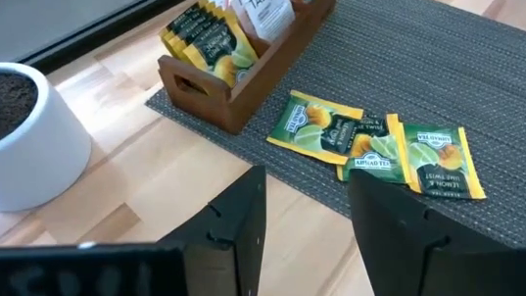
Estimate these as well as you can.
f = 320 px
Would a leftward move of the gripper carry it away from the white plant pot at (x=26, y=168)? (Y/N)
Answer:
N.
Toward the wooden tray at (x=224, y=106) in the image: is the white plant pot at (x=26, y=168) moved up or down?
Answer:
Up.
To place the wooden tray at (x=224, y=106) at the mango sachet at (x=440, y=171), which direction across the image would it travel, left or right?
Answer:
Right.
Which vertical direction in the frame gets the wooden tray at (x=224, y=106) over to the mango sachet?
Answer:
Down.
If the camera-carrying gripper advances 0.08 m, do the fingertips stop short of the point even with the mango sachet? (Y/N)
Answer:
Y.
